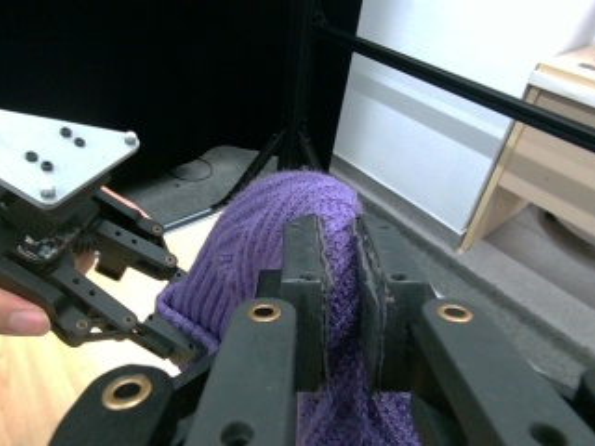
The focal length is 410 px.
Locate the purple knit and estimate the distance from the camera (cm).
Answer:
(341, 279), 9.6 cm

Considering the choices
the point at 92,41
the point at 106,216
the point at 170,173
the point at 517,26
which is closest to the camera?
the point at 106,216

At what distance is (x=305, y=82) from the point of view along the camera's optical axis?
145.4 centimetres

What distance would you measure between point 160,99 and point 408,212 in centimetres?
108.6

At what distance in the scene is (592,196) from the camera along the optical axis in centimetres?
118.1

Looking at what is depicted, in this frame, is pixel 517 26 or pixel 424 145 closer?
pixel 517 26

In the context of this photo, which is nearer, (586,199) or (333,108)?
(586,199)

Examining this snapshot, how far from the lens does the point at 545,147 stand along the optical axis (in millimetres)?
1229

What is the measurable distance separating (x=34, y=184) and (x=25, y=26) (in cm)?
127.5

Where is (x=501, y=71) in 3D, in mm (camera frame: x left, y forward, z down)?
(-623, 1221, -464)

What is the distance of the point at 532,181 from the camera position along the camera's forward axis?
1.296m

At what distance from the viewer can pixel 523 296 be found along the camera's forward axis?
1.417 meters

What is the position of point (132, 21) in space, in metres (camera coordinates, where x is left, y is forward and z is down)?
(0.529, 1.299, -0.650)

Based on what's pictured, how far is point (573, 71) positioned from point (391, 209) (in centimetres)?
83.0

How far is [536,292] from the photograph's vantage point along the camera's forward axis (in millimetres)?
1437

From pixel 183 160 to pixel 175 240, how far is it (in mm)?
1197

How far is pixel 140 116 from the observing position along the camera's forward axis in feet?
4.957

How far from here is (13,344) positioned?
0.484 meters
